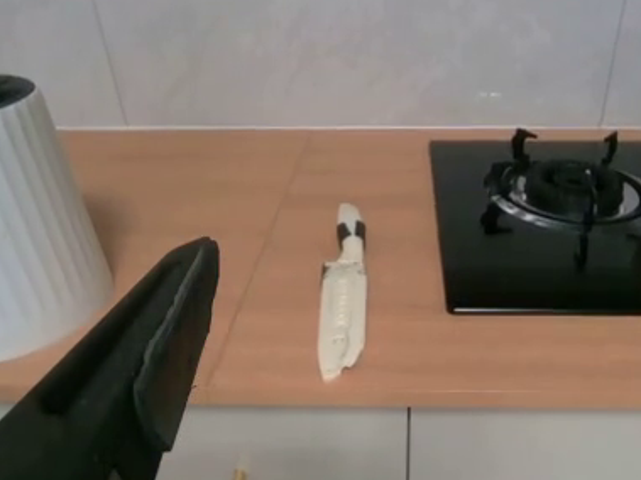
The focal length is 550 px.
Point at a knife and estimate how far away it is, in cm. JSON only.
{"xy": [342, 293], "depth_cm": 45.6}
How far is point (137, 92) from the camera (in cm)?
90.4
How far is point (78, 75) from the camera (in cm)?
89.1
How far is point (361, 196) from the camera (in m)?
0.608
